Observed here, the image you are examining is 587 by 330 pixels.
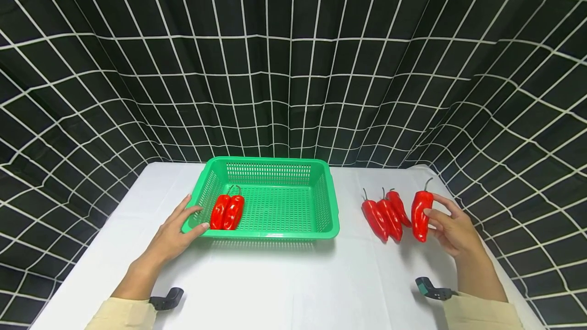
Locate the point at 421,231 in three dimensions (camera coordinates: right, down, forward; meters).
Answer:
(0.270, 0.150, 0.441)

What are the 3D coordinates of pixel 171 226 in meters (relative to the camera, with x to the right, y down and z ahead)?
(-0.242, 0.140, 0.449)

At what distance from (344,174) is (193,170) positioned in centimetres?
50.9

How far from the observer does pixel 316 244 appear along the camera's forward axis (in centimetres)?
55.6

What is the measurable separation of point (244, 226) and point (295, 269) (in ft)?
0.575

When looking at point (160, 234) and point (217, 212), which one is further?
point (217, 212)

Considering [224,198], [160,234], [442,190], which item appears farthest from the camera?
[442,190]

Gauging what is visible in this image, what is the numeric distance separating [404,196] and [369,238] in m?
0.209

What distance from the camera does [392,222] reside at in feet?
1.877

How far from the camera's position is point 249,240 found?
54.6 centimetres

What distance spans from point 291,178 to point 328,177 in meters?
0.124

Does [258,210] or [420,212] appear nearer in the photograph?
[420,212]

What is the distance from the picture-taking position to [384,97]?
1.874ft

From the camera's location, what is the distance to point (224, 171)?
654mm

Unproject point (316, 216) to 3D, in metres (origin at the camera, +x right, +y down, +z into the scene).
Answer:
(0.075, 0.158, 0.596)

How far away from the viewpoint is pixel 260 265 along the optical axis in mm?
513

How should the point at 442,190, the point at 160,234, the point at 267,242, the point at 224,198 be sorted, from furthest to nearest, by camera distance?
the point at 442,190 → the point at 224,198 → the point at 267,242 → the point at 160,234

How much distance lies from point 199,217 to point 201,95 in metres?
0.337

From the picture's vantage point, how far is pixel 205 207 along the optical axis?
0.543 meters

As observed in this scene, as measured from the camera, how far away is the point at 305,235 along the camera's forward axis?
0.478 metres

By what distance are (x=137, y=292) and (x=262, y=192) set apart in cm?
37.1

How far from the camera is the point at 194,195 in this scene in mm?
529

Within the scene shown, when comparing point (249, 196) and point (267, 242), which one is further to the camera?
point (249, 196)
